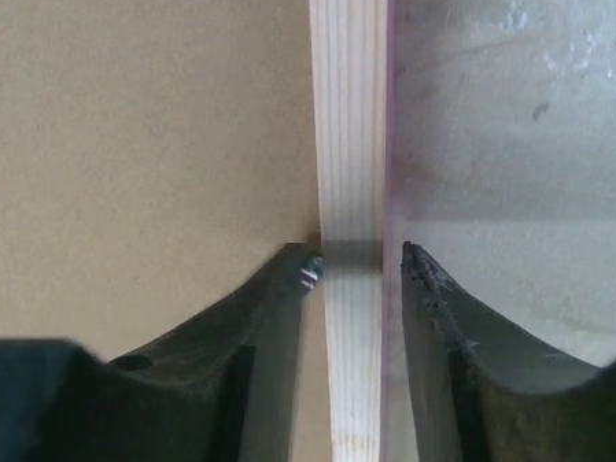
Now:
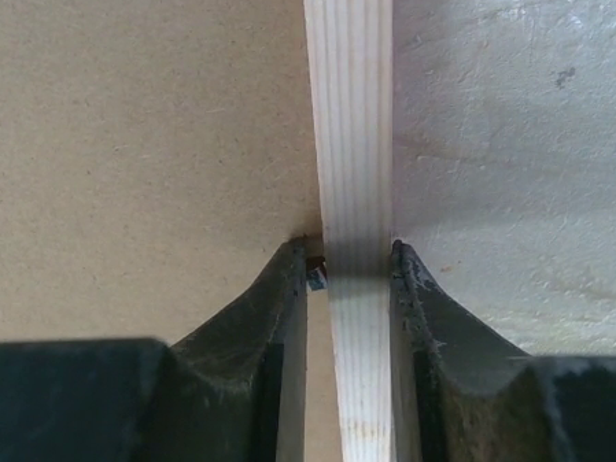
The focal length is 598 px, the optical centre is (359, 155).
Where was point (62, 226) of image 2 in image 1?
[84, 225]
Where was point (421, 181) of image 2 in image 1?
[410, 203]
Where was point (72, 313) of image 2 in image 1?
[87, 309]
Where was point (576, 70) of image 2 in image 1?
[551, 106]
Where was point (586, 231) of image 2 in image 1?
[565, 261]
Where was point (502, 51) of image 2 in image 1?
[483, 85]
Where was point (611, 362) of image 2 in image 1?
on the gripper
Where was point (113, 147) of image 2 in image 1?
[134, 153]
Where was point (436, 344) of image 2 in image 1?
on the gripper
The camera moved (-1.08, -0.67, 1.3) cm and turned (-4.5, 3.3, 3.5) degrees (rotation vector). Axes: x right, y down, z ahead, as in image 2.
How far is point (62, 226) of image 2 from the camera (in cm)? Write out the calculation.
Same point in image 1: (84, 225)
Lens distortion: small
Corrected for the turn = (84, 225) rotated by (4.5, -3.3, -3.5) degrees = (47, 197)
Shift in y = 197 − 226 = -29 px
Pixels from centre = 197 − 155 = 42 px
Depth = (focal length × move down − pixels from centre × move ahead) ÷ shift = (598 × (-0.67) − 42 × 1.3) ÷ (-29) = (-400.66 − 54.6) ÷ (-29) = -455.26 ÷ (-29) = 15.7 cm
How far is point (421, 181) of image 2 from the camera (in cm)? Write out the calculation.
Same point in image 1: (410, 203)
Lens distortion: small
Corrected for the turn = (410, 203) rotated by (4.5, -3.3, -3.5) degrees = (377, 154)
Shift in x = 377 − 421 = -44 px
Pixels from centre = 377 − 359 = 18 px
Depth = (focal length × move right − pixels from centre × move ahead) ÷ shift = (598 × (-1.08) − 18 × 1.3) ÷ (-44) = (-645.84 − 23.4) ÷ (-44) = -669.24 ÷ (-44) = 15.2 cm
